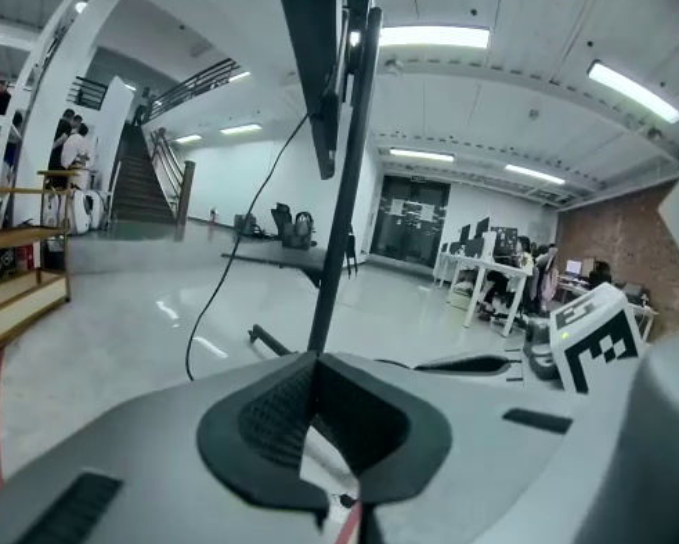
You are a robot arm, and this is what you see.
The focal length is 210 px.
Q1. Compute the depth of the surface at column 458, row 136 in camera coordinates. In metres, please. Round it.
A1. Around 3.15 metres.

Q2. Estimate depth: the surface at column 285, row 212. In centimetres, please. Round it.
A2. Around 357 centimetres.

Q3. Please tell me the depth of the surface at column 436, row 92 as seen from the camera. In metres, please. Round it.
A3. Around 2.18 metres.

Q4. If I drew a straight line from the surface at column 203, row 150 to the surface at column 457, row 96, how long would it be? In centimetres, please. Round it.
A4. Around 579 centimetres.

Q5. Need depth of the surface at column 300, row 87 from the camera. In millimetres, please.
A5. Around 2342 millimetres.

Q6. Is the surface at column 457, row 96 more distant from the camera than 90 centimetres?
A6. Yep.

